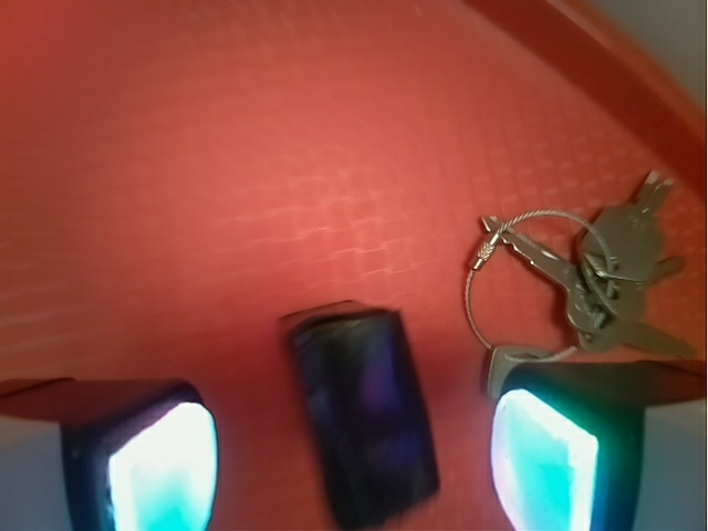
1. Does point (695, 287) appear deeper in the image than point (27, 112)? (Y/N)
Y.
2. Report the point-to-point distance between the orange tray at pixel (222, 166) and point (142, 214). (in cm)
~3.1 centimeters.
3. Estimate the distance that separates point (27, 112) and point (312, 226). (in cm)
~10.4 centimeters.
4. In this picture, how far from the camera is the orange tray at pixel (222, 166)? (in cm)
~12.1 centimeters.
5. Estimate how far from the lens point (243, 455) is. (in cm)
~12.3 centimeters.
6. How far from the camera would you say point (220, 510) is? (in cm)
~12.2 centimeters.
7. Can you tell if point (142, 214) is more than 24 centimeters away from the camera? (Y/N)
N.
